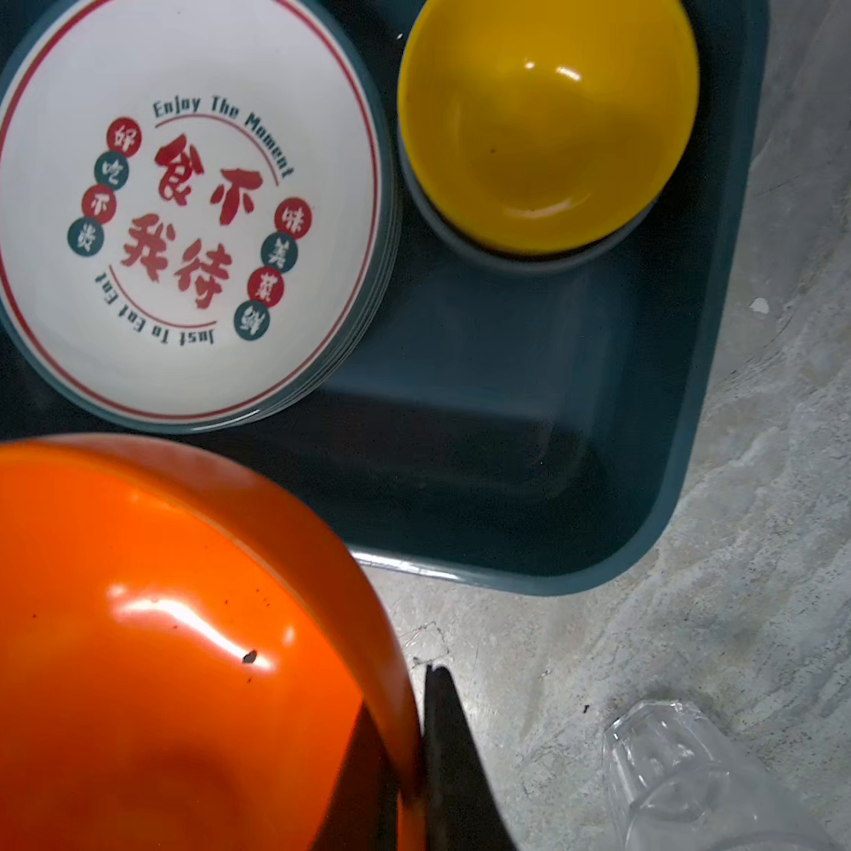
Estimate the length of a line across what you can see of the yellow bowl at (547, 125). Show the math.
True size ≈ 10.6 cm
Edges: (398, 136), (690, 136)
Apparent size = 690 − 398 = 292 px
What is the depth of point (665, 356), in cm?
19.4
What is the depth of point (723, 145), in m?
0.173
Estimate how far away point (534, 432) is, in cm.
24.5
